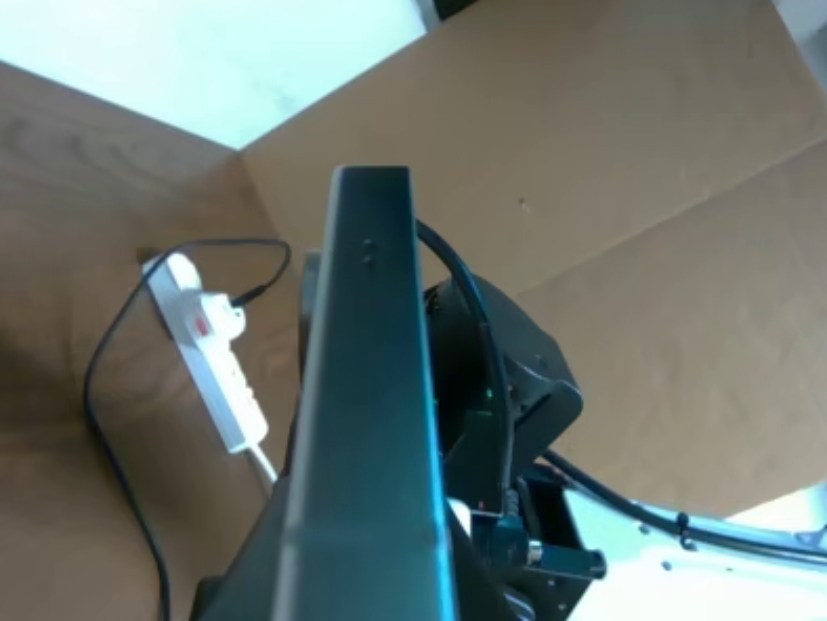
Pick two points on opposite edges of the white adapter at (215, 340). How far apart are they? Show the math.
Real size ≈ 20.5 cm
Edges: (173, 254), (263, 437)
Apparent size = √((263 − 173)² + (437 − 254)²) = 204 px
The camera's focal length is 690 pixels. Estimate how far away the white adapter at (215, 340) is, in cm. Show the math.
Depth = focal length × real size ÷ apparent size = 690 × 20.5 ÷ 204 = 69.3 cm
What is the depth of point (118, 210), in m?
0.691
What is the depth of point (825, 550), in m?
0.344
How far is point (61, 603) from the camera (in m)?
0.409
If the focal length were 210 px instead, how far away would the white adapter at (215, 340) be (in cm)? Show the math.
Depth = focal length × real size ÷ apparent size = 210 × 20.5 ÷ 204 = 21.1 cm
